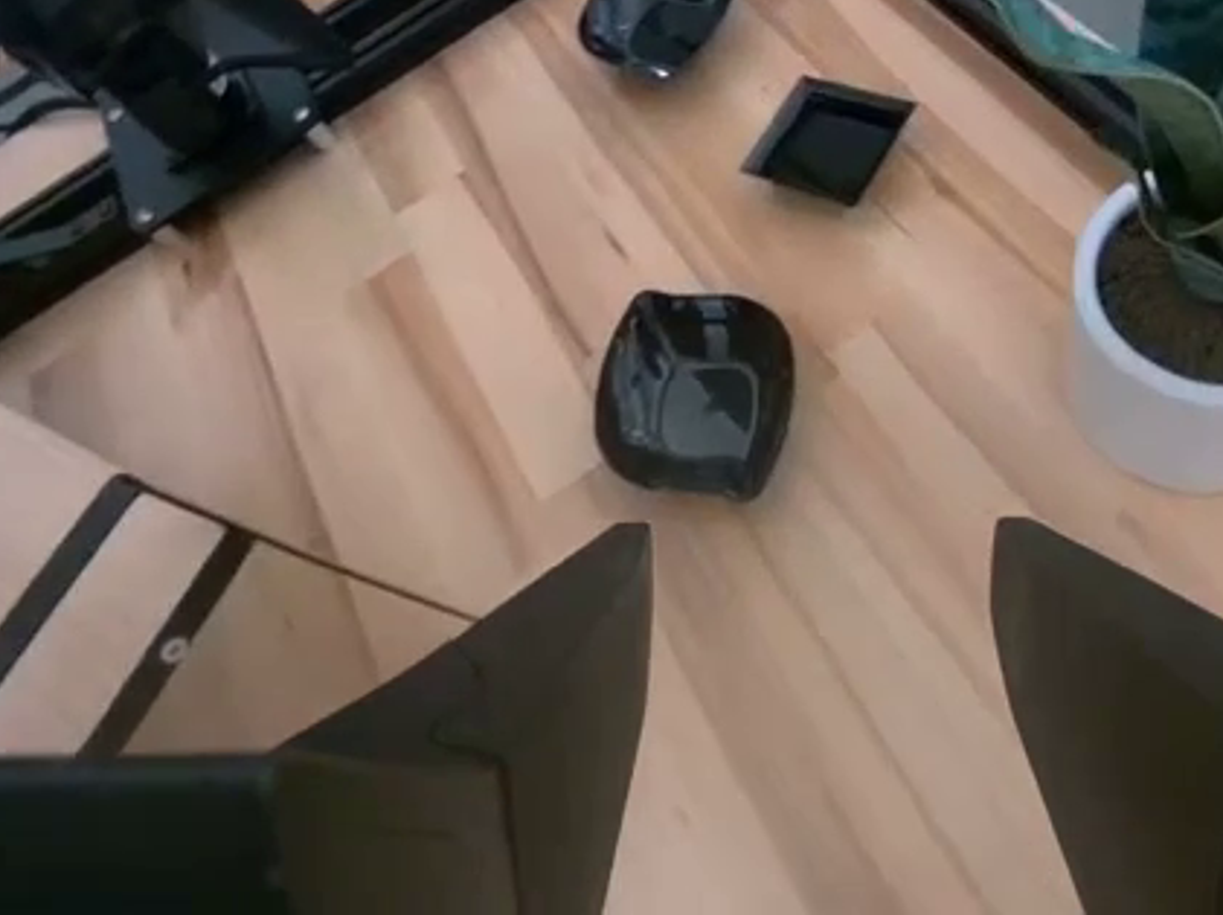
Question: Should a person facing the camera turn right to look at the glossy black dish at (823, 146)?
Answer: no

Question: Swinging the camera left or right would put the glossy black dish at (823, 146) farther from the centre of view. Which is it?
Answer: left

